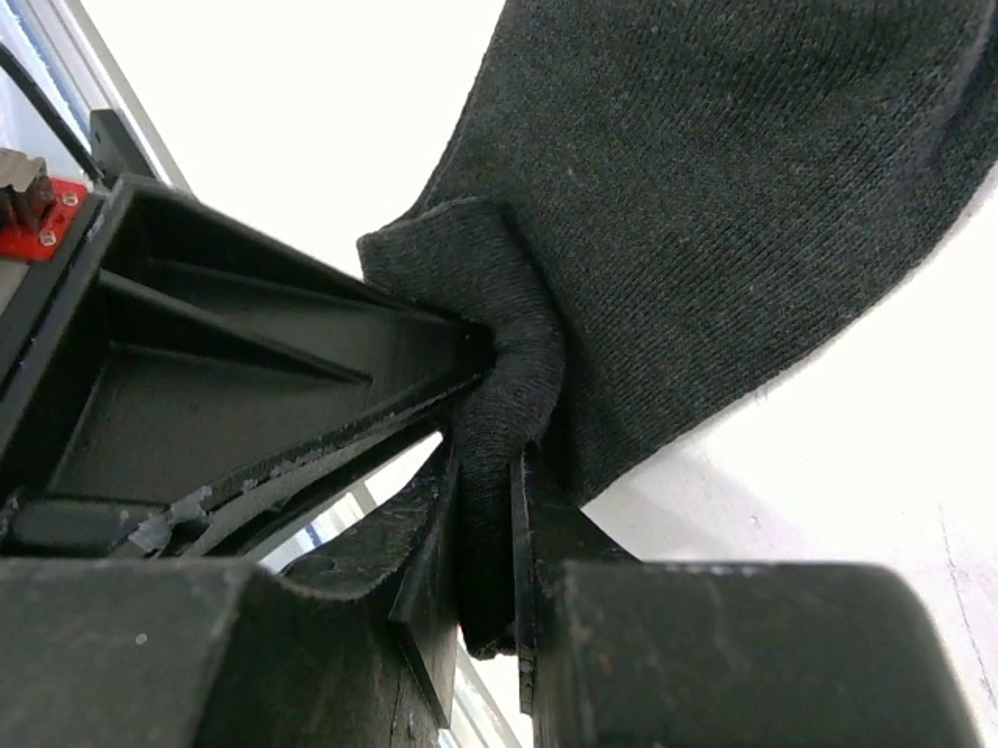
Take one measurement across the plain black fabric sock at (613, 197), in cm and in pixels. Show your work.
Actual size ~ 8.3 cm
Opposite edges: (484, 59), (778, 373)
Apparent size = sqrt((778 - 484)**2 + (373 - 59)**2) = 430 px
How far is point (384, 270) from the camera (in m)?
0.14
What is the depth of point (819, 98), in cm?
8.9
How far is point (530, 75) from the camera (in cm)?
11.7
